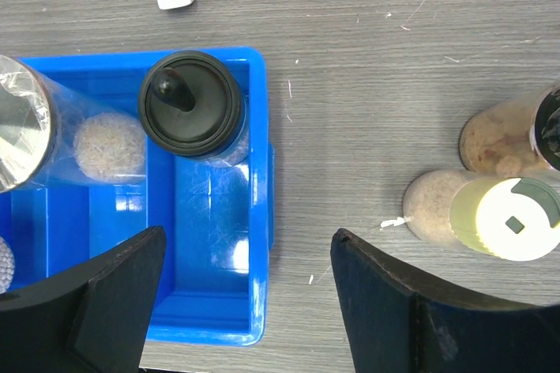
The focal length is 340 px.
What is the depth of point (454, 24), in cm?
28.8
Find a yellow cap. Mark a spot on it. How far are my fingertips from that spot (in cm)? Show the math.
Where the fingertips would meet: pixel (244, 235), depth ≈ 14.9 cm
Yellow cap: pixel (508, 220), depth ≈ 18.7 cm
Ahead = object depth − fingertip depth = 18.7 − 14.9 = 3.8 cm
Right of the fingertips ≈ 14.5 cm
Down from the fingertips ≈ -0.3 cm
Total distance = √(ahead² + right² + down²) = √(3.8² + 14.5² + (-0.3)²) = 15.0 cm
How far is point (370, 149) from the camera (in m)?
0.298
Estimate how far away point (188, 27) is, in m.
0.313
